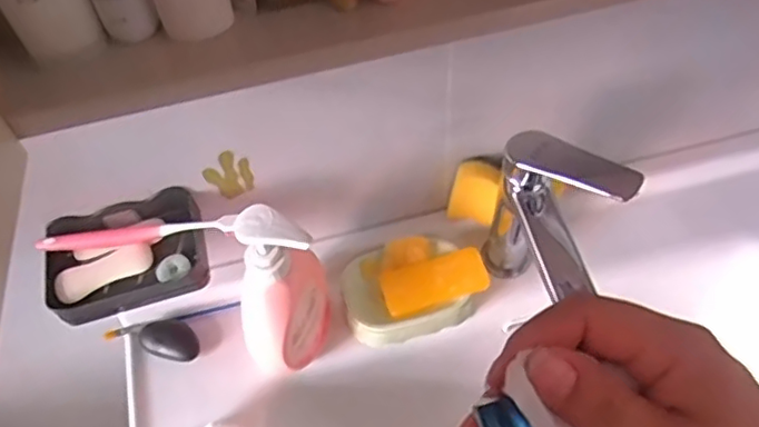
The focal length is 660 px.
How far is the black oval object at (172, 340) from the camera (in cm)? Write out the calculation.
Endpoints: (138, 341), (199, 341)
Actual span ~ 6.2 cm
Apparent span = 199 - 138 = 61 px
Distance from the camera = focal length * actual span / apparent span = 660 * 6.2 / 61 = 67.1 cm
